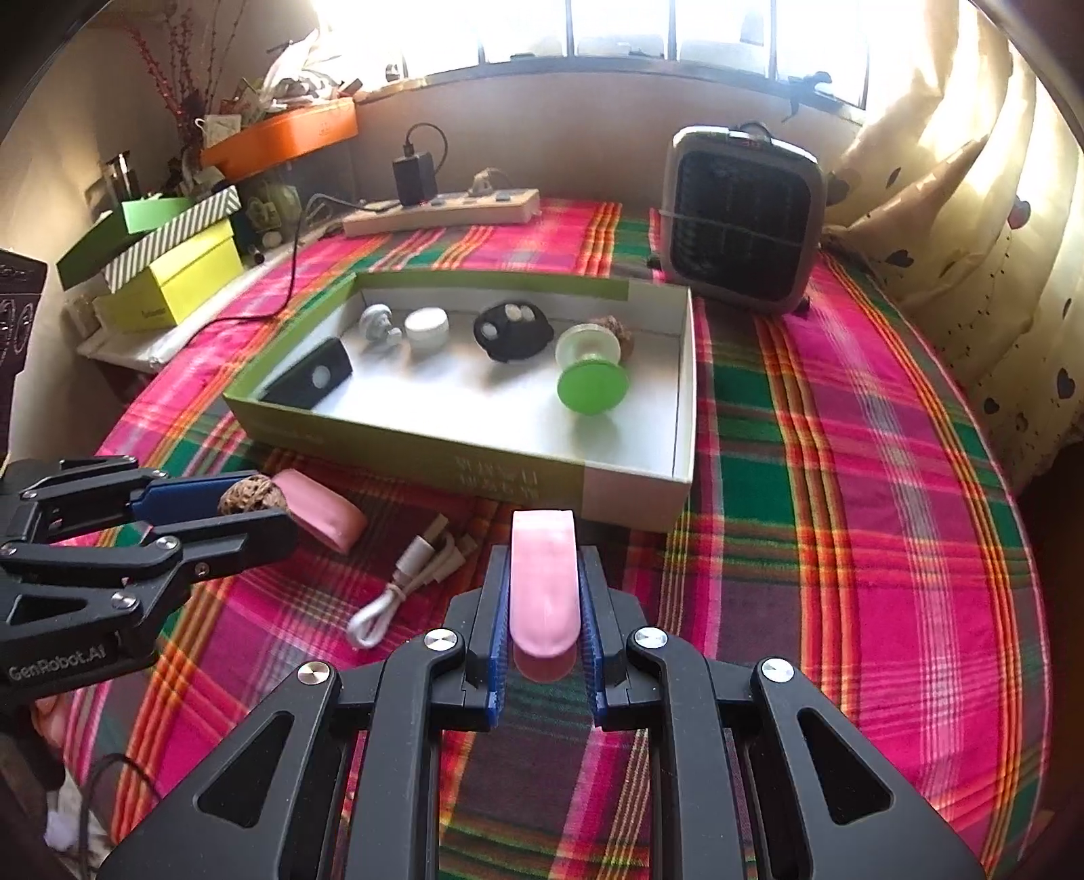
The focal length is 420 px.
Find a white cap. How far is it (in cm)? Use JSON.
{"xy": [427, 325], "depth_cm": 24.1}
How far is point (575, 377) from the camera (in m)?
0.19
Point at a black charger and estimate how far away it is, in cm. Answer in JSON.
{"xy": [415, 175], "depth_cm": 41.2}
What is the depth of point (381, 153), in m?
0.54
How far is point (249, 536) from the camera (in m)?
0.11
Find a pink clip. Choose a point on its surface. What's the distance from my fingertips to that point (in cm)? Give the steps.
Where the fingertips would meet: at (542, 569), depth: about 12.9 cm
Pink clip: at (543, 591), depth: about 10.0 cm
Ahead = object depth - fingertip depth = 10.0 - 12.9 = -2.9 cm
Right of the fingertips: about 0.0 cm
Down from the fingertips: about -0.2 cm
Total distance = sqrt(ahead^2 + right^2 + down^2) = sqrt((-2.9)^2 + 0.0^2 + (-0.2)^2) = 2.9 cm
